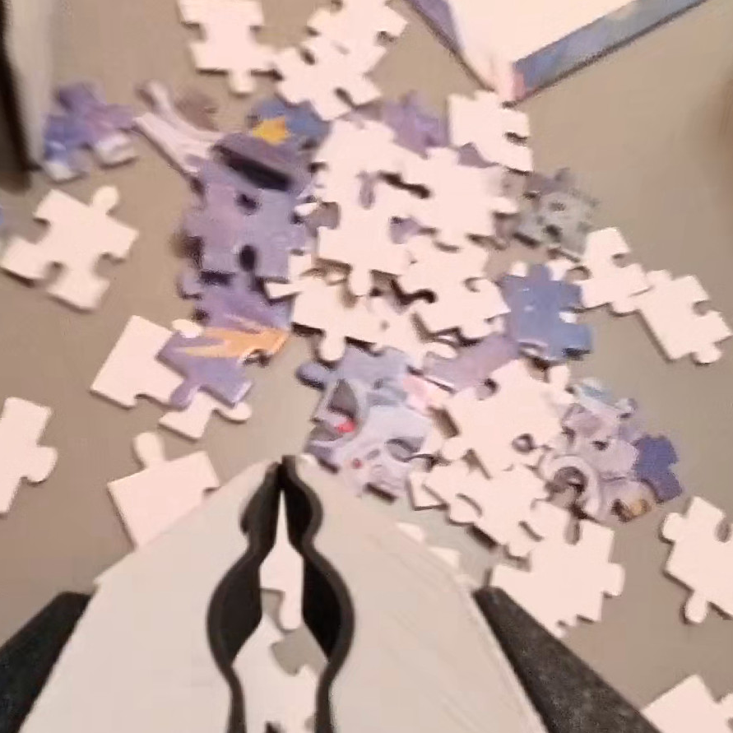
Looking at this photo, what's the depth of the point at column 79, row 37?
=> 241 millimeters.
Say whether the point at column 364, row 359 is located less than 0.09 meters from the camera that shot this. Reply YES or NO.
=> NO.
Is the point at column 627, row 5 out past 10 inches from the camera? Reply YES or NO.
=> YES.
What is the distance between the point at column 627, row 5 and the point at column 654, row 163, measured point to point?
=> 84 millimeters.
